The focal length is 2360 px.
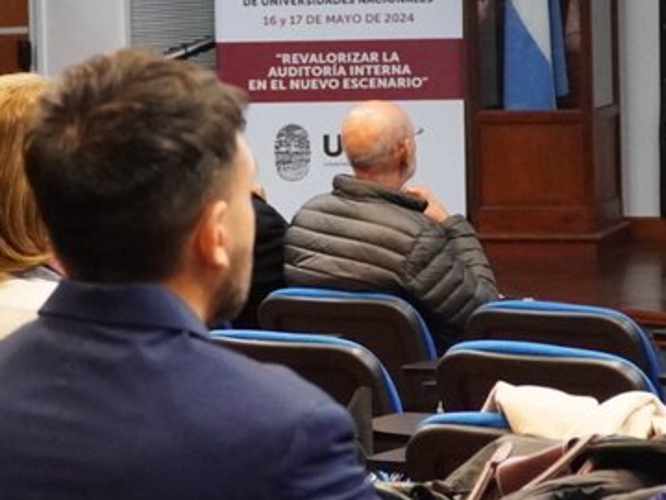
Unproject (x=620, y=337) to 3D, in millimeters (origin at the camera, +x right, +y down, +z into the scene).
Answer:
(644, 197, 5279)

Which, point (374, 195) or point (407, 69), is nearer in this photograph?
point (374, 195)

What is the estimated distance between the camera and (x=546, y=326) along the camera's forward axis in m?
5.48

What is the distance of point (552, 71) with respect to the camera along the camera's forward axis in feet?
35.2

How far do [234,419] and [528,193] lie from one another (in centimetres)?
875

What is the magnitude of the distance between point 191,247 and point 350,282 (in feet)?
11.8

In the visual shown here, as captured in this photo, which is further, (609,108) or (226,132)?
(609,108)

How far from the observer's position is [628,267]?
33.7 ft

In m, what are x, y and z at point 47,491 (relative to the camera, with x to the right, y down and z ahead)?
(-0.26, 0.22, 2.15)

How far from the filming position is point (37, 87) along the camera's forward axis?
12.0 ft

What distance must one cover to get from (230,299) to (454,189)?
8.38m

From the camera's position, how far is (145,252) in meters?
2.19

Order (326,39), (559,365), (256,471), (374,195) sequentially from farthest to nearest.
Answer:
(326,39) > (374,195) > (559,365) > (256,471)

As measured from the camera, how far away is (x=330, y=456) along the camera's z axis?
6.87 ft

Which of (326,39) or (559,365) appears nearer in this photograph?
(559,365)

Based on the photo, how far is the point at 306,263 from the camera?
5901 millimetres

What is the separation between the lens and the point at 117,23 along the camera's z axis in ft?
35.6

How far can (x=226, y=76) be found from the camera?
10649 millimetres

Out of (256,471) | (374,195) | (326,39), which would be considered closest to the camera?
(256,471)

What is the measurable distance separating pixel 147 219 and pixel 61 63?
8846 millimetres

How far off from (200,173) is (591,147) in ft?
28.2

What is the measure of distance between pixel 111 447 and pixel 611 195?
9.03 m

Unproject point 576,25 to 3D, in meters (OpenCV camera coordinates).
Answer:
(1.10, -1.02, 10.68)
